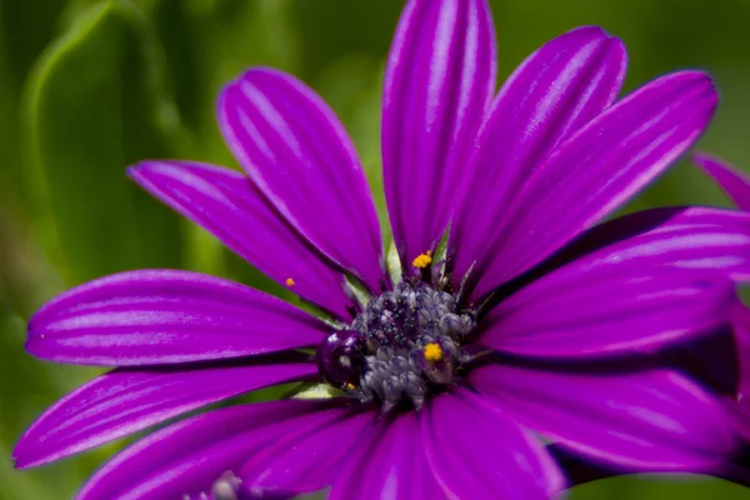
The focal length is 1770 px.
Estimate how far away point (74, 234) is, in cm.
18.4
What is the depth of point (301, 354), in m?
0.152
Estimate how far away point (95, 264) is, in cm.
18.6
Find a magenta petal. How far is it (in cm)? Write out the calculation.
Position in the image: (139, 404)
Edges: (19, 441), (311, 364)
Span in pixels = √((311 - 19)² + (441 - 364)²) = 302 px
Real span ≈ 2.4 cm
Distance = focal length × real span / span in pixels = 1770 × 2.4 / 302 = 14.1 cm
